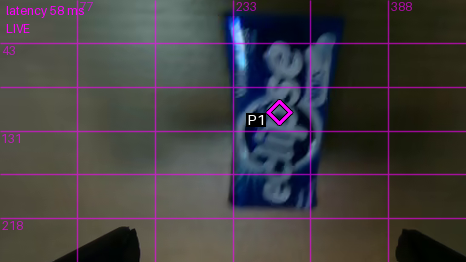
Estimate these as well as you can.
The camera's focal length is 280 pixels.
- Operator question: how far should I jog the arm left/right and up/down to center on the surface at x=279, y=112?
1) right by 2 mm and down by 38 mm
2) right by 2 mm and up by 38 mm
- 2) right by 2 mm and up by 38 mm
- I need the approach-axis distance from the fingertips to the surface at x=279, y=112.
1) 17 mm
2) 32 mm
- 1) 17 mm
